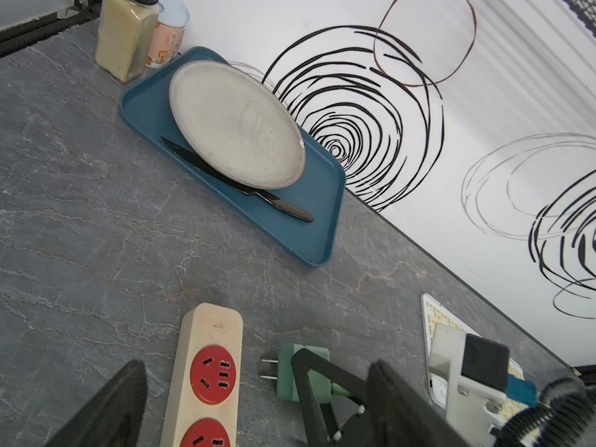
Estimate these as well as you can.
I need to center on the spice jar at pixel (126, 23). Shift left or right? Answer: left
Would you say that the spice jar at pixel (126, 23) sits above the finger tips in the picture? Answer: yes
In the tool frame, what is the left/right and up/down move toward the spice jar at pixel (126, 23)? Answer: left: 13.2cm and up: 10.6cm
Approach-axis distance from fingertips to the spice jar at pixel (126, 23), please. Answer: 27.9cm
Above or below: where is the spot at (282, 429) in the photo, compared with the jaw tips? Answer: below
